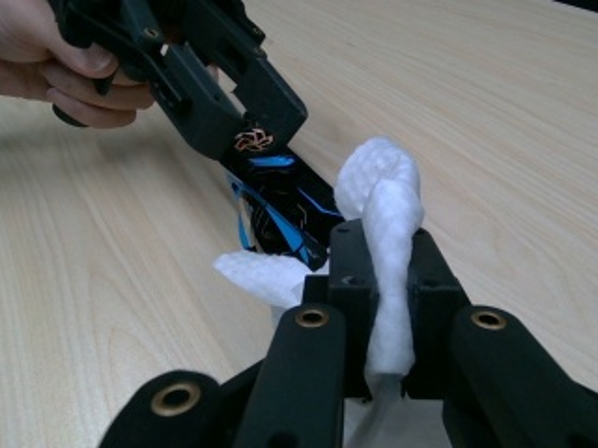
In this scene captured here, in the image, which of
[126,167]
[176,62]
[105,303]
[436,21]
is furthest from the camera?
[436,21]

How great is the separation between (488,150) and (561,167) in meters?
0.04

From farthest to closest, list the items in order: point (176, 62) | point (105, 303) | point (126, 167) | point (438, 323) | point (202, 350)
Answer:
point (126, 167) → point (105, 303) → point (202, 350) → point (176, 62) → point (438, 323)

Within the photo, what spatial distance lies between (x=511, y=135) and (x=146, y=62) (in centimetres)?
23.0

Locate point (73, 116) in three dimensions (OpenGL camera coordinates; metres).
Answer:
(-0.123, 0.059, -0.234)

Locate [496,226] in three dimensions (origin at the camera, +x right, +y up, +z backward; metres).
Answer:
(0.107, -0.002, -0.211)

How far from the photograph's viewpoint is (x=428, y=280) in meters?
0.07

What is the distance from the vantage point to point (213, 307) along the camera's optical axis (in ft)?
0.64

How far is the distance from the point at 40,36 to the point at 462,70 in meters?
0.30

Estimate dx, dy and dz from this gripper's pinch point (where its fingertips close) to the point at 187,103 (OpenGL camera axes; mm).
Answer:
(-61, 52, -48)

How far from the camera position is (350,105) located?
1.019ft

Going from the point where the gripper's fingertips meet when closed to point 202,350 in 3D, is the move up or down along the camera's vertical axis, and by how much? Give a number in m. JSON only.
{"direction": "down", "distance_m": 0.048}

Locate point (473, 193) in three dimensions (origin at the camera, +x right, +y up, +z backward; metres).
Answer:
(0.103, 0.018, -0.231)

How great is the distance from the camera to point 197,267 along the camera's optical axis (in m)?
0.21

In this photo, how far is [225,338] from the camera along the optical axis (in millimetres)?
181

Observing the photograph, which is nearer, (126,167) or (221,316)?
(221,316)

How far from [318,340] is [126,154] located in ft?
0.87

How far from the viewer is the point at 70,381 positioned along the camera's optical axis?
0.17 meters

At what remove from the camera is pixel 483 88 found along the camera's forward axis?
314 millimetres

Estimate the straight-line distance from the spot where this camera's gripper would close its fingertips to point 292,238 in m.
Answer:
0.03

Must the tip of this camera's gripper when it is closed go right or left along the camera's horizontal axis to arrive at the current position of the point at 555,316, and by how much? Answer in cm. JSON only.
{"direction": "right", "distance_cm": 9.5}

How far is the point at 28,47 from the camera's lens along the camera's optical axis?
19.9 cm

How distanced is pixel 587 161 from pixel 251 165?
0.21 m

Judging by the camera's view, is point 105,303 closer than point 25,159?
Yes

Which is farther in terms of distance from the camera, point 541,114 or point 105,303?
point 541,114

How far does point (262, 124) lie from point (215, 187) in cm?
7.1

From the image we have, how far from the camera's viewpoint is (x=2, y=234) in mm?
242
